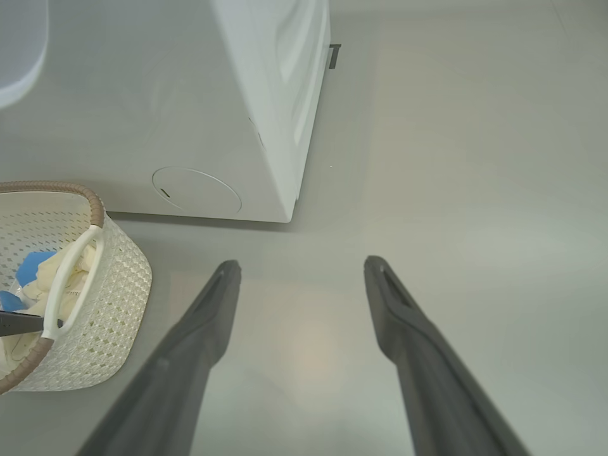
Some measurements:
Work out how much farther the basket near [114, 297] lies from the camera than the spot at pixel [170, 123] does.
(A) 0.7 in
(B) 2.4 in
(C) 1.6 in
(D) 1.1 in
(B) 2.4 in
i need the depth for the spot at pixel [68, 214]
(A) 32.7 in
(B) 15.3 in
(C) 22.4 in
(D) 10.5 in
(B) 15.3 in
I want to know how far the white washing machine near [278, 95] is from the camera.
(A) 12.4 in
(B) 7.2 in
(A) 12.4 in
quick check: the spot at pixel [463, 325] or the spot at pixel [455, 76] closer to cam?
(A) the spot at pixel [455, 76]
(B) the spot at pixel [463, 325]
(B) the spot at pixel [463, 325]
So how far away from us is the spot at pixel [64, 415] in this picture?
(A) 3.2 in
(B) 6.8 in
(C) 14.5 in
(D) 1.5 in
(C) 14.5 in
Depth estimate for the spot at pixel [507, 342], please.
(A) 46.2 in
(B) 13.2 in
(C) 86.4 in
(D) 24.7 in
(B) 13.2 in
